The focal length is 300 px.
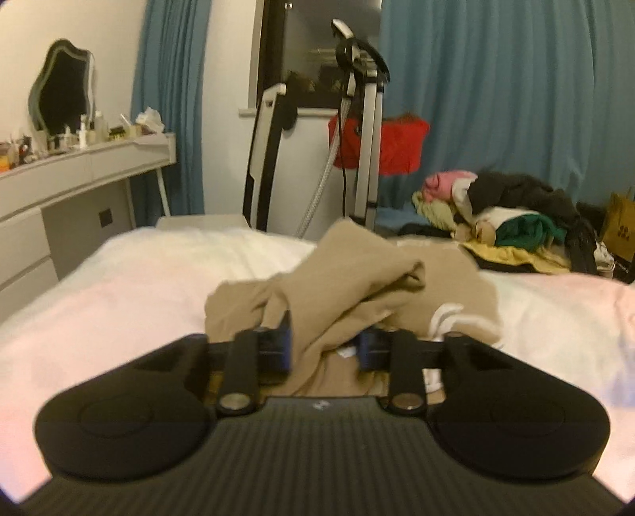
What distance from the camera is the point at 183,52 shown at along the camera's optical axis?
1323 mm

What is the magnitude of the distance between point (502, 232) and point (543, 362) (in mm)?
792

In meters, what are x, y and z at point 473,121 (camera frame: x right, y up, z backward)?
(0.707, 0.595, -1.154)

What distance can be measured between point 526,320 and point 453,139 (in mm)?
1169

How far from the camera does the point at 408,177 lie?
1.293m

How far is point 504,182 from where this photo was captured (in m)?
0.873

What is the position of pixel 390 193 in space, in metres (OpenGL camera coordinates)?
(0.312, 0.253, -1.318)

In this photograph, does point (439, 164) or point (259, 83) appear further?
point (259, 83)

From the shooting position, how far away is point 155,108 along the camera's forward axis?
4.720 ft

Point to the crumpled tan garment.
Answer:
(357, 286)

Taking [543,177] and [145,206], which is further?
[145,206]

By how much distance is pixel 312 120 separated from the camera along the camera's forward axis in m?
1.424

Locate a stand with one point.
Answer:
(368, 132)

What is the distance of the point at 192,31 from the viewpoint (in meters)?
1.265

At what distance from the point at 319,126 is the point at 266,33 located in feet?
2.398

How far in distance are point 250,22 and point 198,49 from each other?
1.111 feet

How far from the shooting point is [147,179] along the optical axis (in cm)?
155.6

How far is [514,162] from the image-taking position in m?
1.155

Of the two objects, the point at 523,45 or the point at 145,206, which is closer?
the point at 523,45
